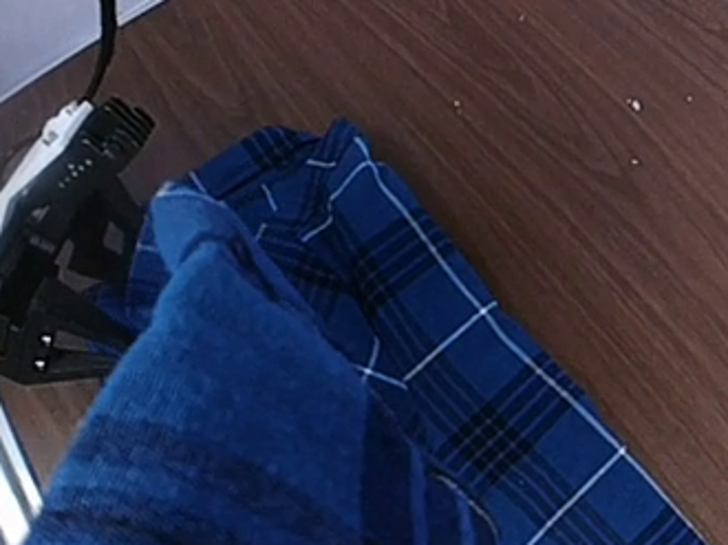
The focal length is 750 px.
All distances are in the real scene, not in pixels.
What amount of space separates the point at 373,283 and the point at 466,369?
0.078 meters

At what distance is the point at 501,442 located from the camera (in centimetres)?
42.9

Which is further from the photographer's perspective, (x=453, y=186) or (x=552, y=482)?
(x=453, y=186)

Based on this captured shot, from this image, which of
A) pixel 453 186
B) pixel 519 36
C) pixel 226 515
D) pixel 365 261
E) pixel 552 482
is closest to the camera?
pixel 226 515

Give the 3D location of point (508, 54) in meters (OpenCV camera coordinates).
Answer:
(0.116, -0.180, 0.590)

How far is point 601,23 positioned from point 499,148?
0.544ft

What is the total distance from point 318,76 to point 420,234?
0.194m

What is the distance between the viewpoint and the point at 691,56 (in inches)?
22.57

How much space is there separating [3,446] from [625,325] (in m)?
0.444

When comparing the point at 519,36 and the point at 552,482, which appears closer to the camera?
the point at 552,482

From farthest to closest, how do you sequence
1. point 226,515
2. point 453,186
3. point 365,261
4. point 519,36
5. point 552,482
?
point 519,36
point 453,186
point 365,261
point 552,482
point 226,515

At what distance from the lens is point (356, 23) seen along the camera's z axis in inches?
24.45

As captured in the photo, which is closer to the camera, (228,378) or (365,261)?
(228,378)

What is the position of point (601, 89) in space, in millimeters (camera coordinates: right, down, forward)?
(187, -148, 565)

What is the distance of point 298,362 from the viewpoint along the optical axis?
0.288 feet

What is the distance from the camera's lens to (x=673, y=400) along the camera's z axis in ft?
1.478

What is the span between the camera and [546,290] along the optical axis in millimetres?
495

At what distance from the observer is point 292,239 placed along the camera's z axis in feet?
1.630

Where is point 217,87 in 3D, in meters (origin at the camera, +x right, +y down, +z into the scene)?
(-0.124, -0.154, 0.606)

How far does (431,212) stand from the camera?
530 millimetres

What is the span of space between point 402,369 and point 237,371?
37.3cm

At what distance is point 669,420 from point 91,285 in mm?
366

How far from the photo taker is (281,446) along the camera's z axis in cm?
7.8
